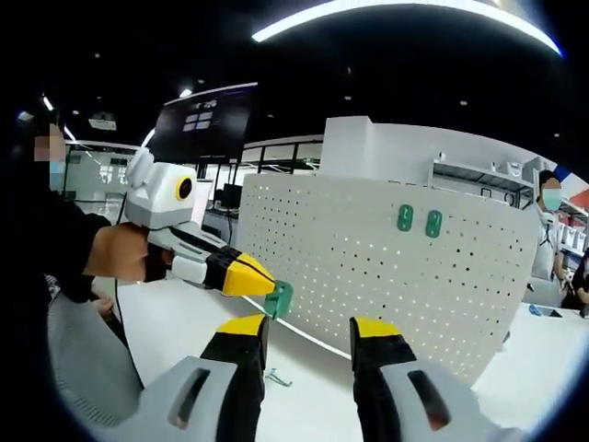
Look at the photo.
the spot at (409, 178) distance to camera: 243.1 cm.
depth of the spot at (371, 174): 272.9 cm.
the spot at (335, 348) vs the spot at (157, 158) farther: The spot at (157, 158).
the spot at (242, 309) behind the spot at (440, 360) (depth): 24.9 cm.
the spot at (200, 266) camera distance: 14.6 cm.
